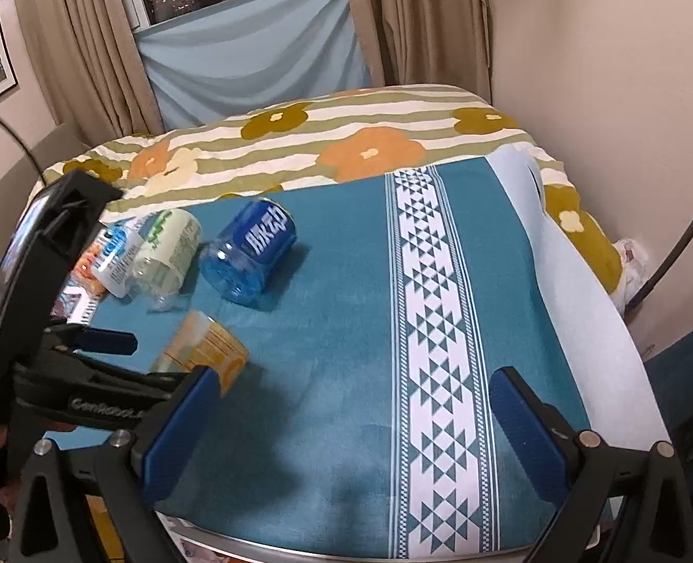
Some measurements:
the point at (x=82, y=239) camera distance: 3.9 inches
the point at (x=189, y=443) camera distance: 3.3 inches
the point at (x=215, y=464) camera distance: 7.9 inches
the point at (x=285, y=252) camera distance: 12.3 inches
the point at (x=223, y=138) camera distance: 40.0 inches
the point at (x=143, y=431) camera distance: 2.7 inches
